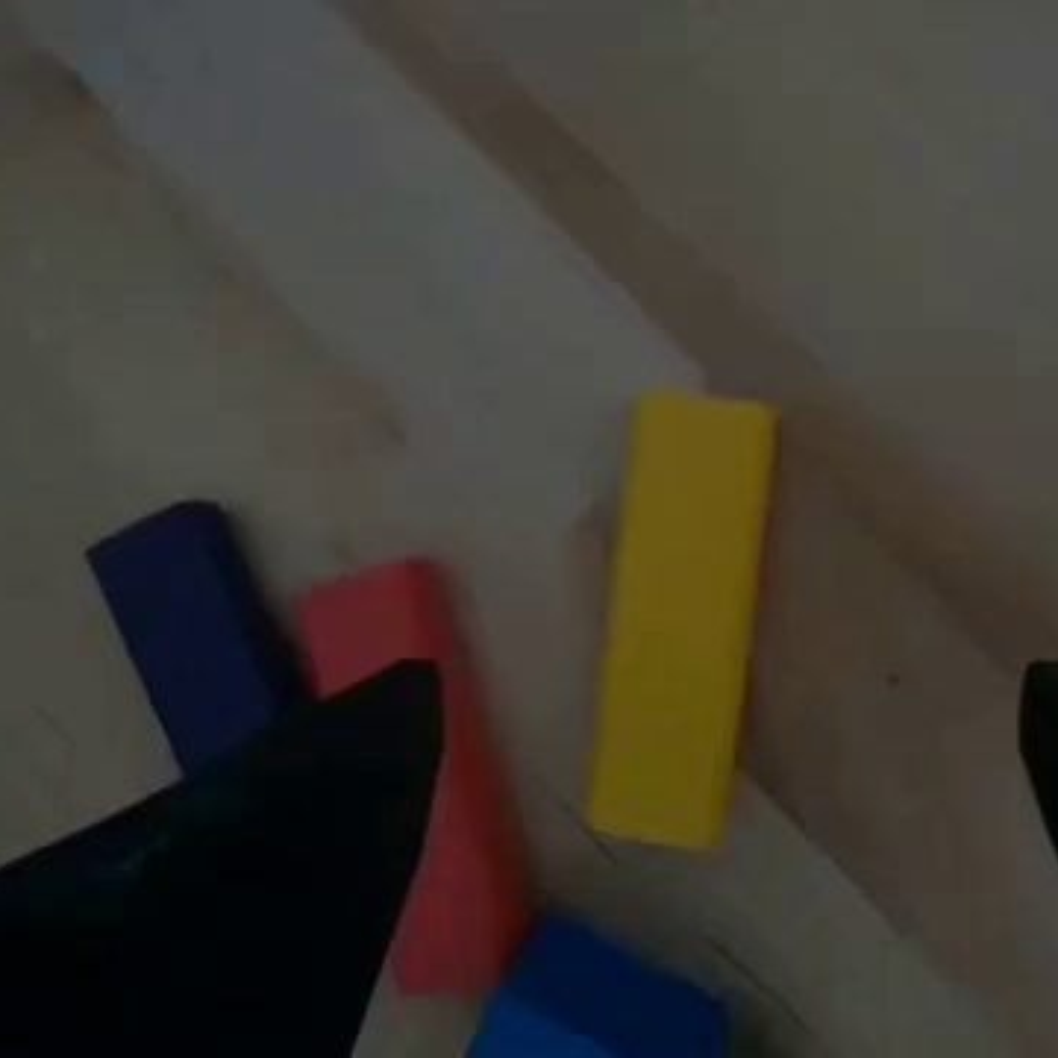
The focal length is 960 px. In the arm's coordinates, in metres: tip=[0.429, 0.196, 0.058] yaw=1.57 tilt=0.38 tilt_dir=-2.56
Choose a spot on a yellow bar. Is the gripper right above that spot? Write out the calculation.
Yellow bar: at (703, 439)
Where the gripper would land: (786, 619)
Error right in the image ≈ -0.013 m
Error up in the image ≈ 0.031 m
Image right, in the arm's axes = (cos(yaw), sin(yaw)) = (cos(1.57), sin(1.57)) = (0.001, 1.000)
Image up, in the arm's axes = (-sin(yaw), cos(yaw)) = (-1.000, 0.001)
Move = error right × image right + error up × image up = -0.013 × (0.001, 1.000) + 0.031 × (-1.000, 0.001) = (-0.031, -0.013) m
Target = tip + move = (0.429, 0.196) + (-0.031, -0.013) = (0.398, 0.183) m
Distance to move = √((-0.031)² + (-0.013)²) = 0.034 m
Lined up (within 0.02 m)? 0.034 ≥ 0.02, so no
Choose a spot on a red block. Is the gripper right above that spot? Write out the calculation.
Red block: at (377, 615)
Where the gripper would land: (786, 619)
Error right in the image ≈ -0.071 m
Error up in the image ≈ 0.001 m
Image right, in the arm's axes = (cos(yaw), sin(yaw)) = (cos(1.57), sin(1.57)) = (0.001, 1.000)
Image up, in the arm's axes = (-sin(yaw), cos(yaw)) = (-1.000, 0.001)
Move = error right × image right + error up × image up = -0.071 × (0.001, 1.000) + 0.001 × (-1.000, 0.001) = (-0.001, -0.071) m
Target = tip + move = (0.429, 0.196) + (-0.001, -0.071) = (0.428, 0.125) m
Distance to move = √((-0.001)² + (-0.071)²) = 0.071 m
Lined up (within 0.02 m)? 0.071 ≥ 0.02, so no
